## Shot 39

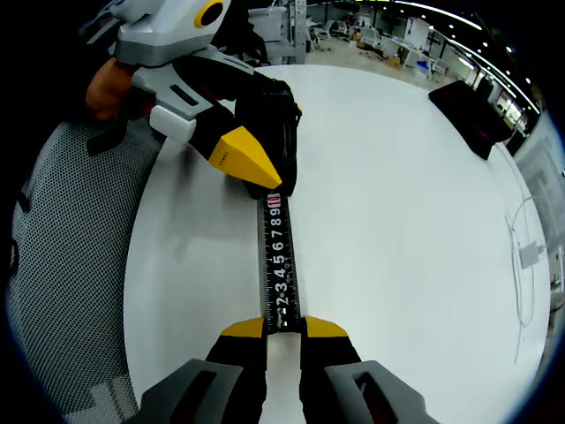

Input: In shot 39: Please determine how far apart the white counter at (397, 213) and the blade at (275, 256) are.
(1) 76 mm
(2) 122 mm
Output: 2
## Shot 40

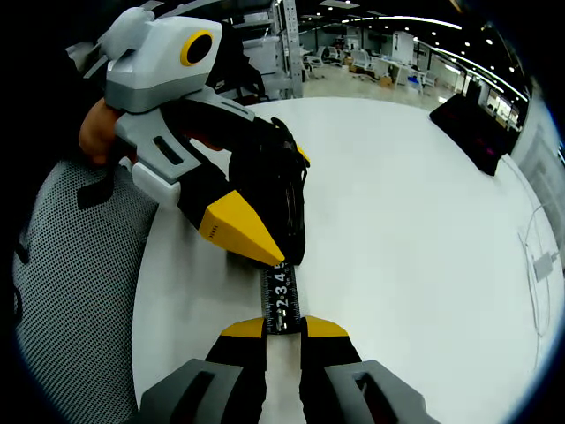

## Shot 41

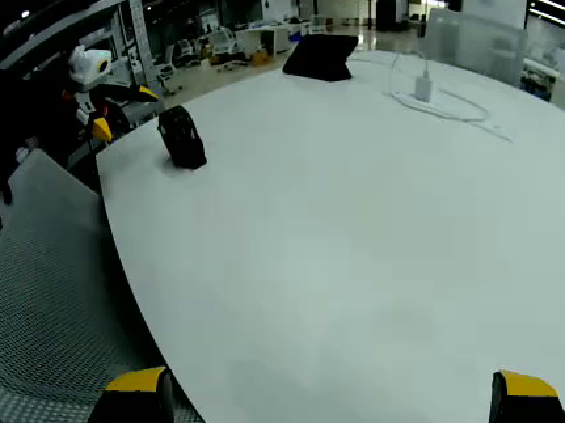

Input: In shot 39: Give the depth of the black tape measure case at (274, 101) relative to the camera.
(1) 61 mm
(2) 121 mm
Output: 2
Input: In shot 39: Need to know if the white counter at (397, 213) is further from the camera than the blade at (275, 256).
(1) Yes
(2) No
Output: 1
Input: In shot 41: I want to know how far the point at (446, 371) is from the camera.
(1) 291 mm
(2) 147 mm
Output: 2
